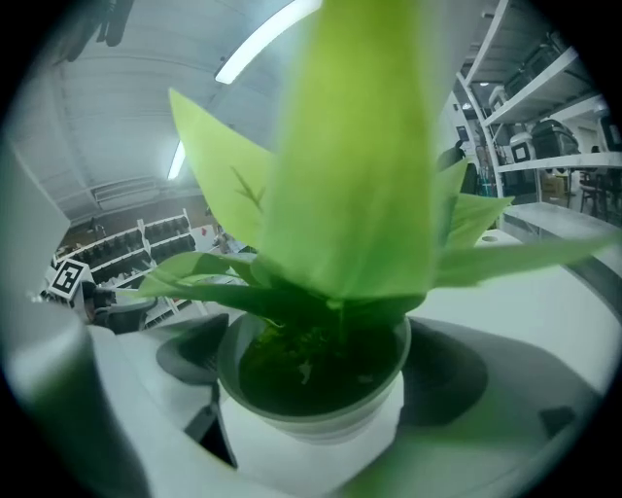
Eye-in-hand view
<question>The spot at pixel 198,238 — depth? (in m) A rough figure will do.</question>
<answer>Close to 2.8 meters.</answer>
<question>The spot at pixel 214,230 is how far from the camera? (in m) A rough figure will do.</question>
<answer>3.1 meters, roughly.</answer>
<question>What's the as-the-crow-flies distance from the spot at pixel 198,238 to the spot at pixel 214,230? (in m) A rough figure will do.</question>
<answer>Around 0.5 meters.</answer>
